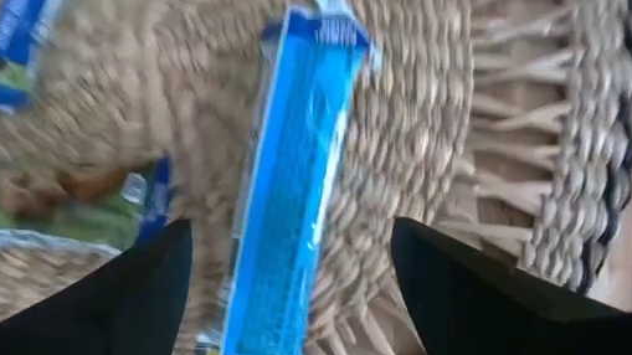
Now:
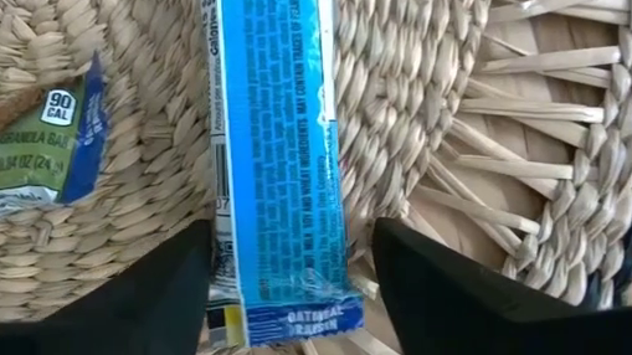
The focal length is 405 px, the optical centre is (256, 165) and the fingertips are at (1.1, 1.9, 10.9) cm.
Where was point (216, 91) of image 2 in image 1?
[243, 201]
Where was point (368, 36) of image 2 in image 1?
[363, 179]
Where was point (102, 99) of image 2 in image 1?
[165, 187]
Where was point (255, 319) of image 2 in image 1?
out of view
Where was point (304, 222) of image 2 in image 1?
[279, 309]
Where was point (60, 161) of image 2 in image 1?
[129, 232]
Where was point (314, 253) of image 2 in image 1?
[281, 332]
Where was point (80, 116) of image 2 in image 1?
[146, 197]
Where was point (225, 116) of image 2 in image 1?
[244, 221]
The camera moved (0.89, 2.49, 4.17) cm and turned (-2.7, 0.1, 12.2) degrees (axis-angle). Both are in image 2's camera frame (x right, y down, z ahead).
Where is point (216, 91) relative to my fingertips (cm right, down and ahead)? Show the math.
In image 1: (243, 201)
Lens distortion: small
Without the rotation = (243, 201) rotated by (2.7, -0.1, -12.2) degrees = (248, 184)
Shift in y = 184 - 91 = 93 px
Pixels from centre = 184 - 165 = 19 px
Depth = (focal length × move down - pixels from centre × move ahead) / shift = (405 × 2.49 - 19 × 4.17) / 93 = (1008.45 - 79.23) / 93 = 929.22 / 93 = 10.0 cm
Right of the camera = (x - centre x) × depth / focal length = (216 - 256) × 10.0 / 405 = -1.0 cm
Down from the camera = (y - centre y) × depth / focal length = (91 - 165) × 10.0 / 405 = -1.8 cm
From the fingertips = (right, down, depth) - fingertips = (-1.0, -1.8, 10.0) - (1.1, 1.9, 10.9) = (-2.1, -3.7, -0.9) cm
Between the fingers? no
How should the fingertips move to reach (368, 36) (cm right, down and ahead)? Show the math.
In image 1: (363, 179)
Lens distortion: small
Without the rotation = (363, 179) rotated by (2.7, -0.1, -12.2) degrees = (361, 137)
Shift in y = 137 - 36 = 101 px
Pixels from centre = 137 - 165 = -28 px
Depth = (focal length × move down - pixels from centre × move ahead) / shift = (405 × 2.49 - (-28) × 4.17) / 101 = (1008.45 - (-116.76)) / 101 = 1125.21 / 101 = 11.1 cm
Right of the camera = (x - centre x) × depth / focal length = (368 - 256) × 11.1 / 405 = 3.1 cm
Down from the camera = (y - centre y) × depth / focal length = (36 - 165) × 11.1 / 405 = -3.5 cm
From the fingertips = (right, down, depth) - fingertips = (3.1, -3.5, 11.1) - (1.1, 1.9, 10.9) = (2.0, -5.4, 0.2) cm
Between the fingers? no
